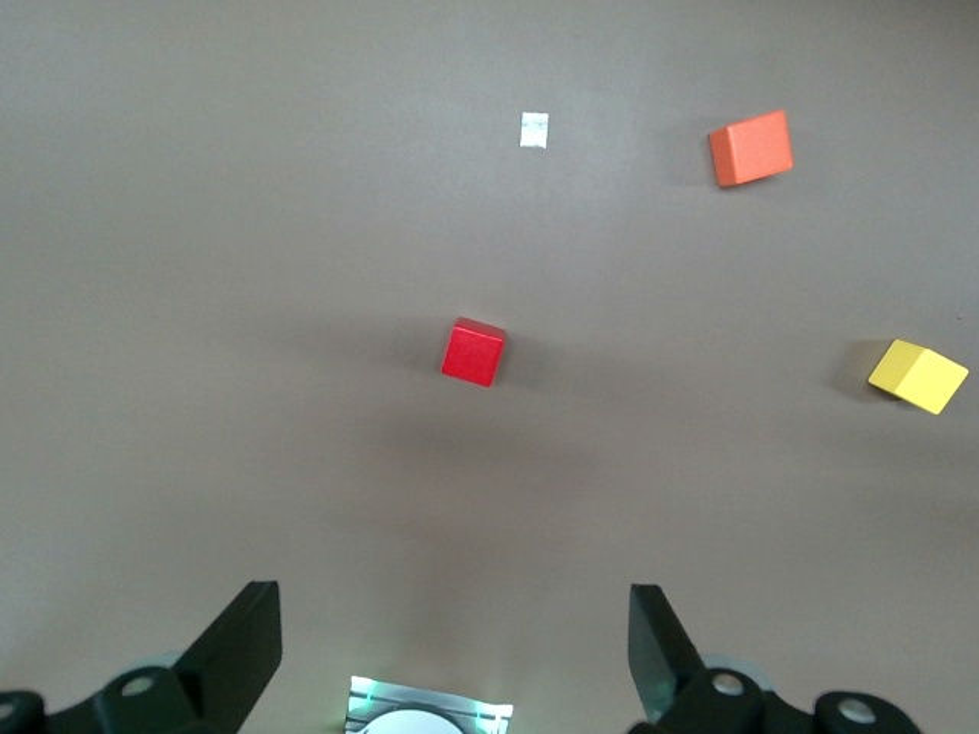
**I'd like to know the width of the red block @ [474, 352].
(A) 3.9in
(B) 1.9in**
B

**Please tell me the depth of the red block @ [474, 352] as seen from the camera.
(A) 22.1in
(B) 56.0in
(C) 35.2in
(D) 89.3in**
A

